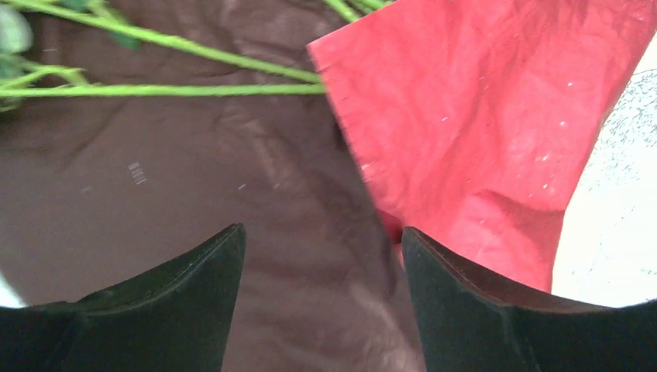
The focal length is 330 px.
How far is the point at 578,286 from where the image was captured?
0.652 feet

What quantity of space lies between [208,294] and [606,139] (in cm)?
21.1

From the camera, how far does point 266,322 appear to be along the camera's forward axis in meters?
0.235

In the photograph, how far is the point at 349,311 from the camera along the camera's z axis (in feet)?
0.735

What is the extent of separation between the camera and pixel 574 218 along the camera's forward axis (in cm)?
19.0

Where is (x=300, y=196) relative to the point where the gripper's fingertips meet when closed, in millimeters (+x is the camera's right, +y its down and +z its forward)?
(-16, -14, 61)

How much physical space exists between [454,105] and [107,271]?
262 mm

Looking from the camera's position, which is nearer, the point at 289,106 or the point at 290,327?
the point at 289,106

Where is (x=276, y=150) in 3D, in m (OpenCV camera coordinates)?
(-0.033, -0.024, 0.206)

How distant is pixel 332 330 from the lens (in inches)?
9.02

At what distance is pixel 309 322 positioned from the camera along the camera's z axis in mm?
230

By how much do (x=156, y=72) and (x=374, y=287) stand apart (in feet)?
0.638

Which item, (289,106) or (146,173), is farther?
(146,173)

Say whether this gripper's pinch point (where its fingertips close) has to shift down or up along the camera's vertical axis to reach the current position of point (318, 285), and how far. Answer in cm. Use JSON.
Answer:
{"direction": "down", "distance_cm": 4.6}

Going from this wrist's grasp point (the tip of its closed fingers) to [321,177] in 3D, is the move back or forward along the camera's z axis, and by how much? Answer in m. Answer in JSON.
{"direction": "forward", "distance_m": 0.056}

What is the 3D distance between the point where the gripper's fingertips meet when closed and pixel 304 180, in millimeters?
65

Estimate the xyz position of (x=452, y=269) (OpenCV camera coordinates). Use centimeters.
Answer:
(3.5, 2.3, 9.4)

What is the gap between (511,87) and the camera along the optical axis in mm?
173

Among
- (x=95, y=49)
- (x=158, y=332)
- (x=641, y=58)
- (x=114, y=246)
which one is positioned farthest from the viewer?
(x=114, y=246)

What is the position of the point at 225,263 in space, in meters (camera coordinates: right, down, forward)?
(-0.038, 0.026, 0.119)

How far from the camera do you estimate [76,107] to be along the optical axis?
0.220 m

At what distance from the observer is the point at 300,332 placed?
0.233m

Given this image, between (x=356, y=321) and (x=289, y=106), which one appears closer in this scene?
(x=289, y=106)

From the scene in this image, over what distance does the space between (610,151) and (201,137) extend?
0.780ft

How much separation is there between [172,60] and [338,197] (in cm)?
13.3

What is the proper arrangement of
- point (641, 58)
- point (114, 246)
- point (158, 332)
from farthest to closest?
point (114, 246) → point (641, 58) → point (158, 332)

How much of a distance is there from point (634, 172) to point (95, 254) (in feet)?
1.150
